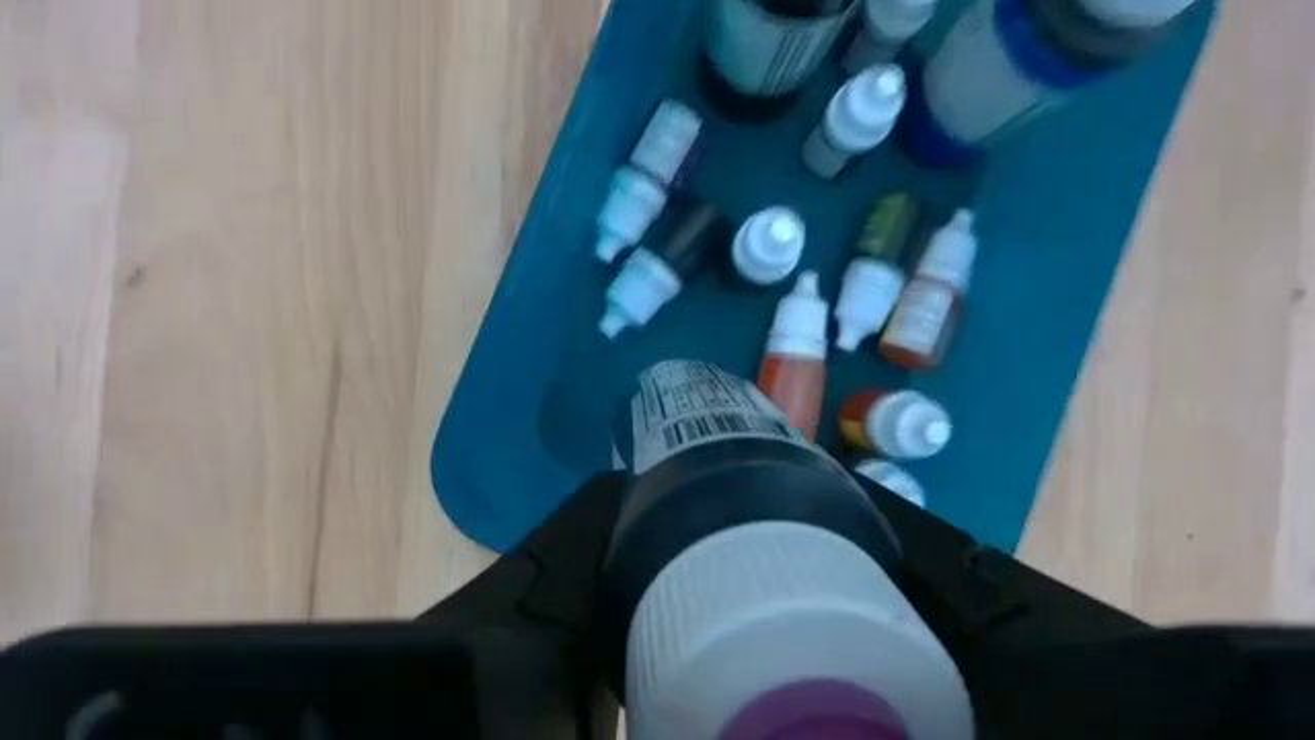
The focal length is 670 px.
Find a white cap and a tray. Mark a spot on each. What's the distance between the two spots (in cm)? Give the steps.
White cap: at (769, 237), depth ≈ 18.8 cm
Tray: at (1053, 194), depth ≈ 21.6 cm
Offset in the image plane ≈ 10.0 cm
Depth offset = 21.6 - 18.8 = 2.8 cm
Straight-line distance = √(offset in the image plane² + depth offset²) = √(10.0² + 2.8²) = 10.4 cm
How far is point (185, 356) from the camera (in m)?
0.21
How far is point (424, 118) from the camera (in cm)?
21.1
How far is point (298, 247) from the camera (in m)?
0.21
